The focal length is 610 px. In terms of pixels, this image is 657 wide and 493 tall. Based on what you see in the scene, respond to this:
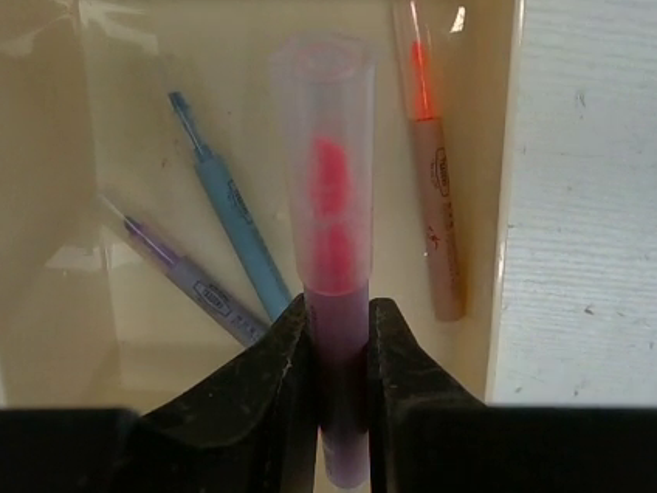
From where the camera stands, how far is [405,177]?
223 millimetres

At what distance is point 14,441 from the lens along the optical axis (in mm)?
35

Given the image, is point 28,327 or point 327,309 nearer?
point 327,309

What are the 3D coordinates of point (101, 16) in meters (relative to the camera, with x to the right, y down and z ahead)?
(-0.080, -0.082, 0.220)

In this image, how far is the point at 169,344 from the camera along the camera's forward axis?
25.6 cm

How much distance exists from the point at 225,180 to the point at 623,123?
145mm

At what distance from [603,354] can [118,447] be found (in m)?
0.233

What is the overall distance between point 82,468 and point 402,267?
0.202 m

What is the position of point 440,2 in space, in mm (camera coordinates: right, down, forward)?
(38, -82, 201)

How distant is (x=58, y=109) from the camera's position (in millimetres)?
212

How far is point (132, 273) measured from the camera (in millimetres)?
249

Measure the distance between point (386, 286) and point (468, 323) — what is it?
3.8 cm

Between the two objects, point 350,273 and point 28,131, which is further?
point 28,131

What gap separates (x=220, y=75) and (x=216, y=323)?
97mm

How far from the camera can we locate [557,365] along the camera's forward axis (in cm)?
23.9

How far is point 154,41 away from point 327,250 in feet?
0.533

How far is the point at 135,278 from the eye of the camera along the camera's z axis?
0.249 meters

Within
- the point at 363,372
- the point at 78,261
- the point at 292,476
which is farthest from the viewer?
the point at 78,261

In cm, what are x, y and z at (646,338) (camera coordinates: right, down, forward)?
(12.5, 3.6, 23.1)

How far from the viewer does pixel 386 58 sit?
0.211m

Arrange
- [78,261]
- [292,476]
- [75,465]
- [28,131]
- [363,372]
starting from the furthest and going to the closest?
[78,261], [28,131], [363,372], [292,476], [75,465]

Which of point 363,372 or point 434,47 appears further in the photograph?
point 434,47

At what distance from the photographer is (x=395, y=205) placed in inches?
8.90
